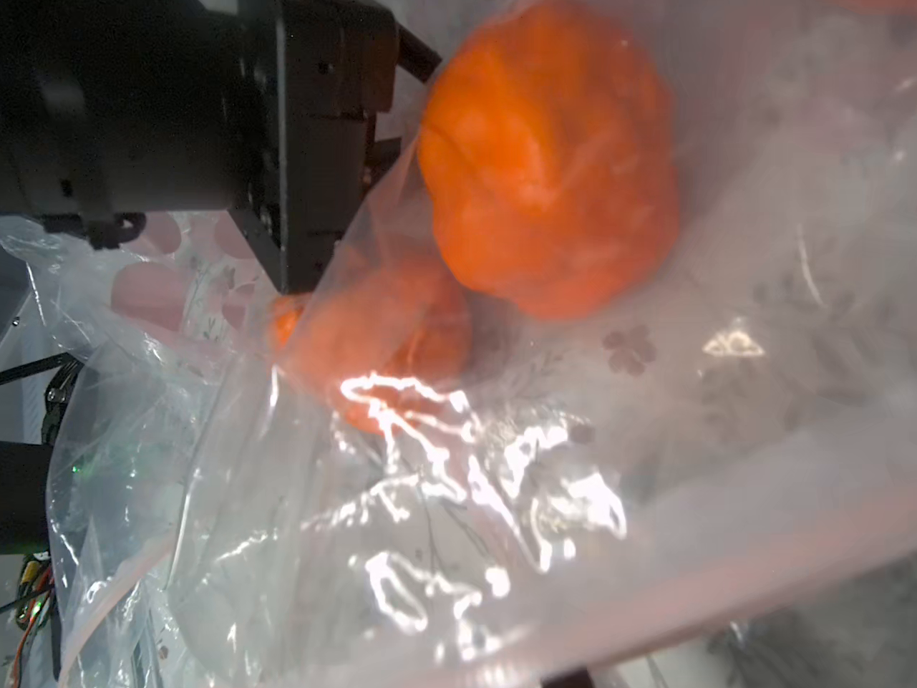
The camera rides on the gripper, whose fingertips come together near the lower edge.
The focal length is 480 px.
### What side-to-side motion aligns the claw with the orange at pixel (543, 146) in cm?
Right by 0.4cm.

### Using the camera on the wrist, should the hand be nudged up or down to point right at the orange at pixel (543, 146)?
Up.

### Would the gripper still be short of the orange at pixel (543, 146) after advancing 2.1cm in the direction it points?
Yes.

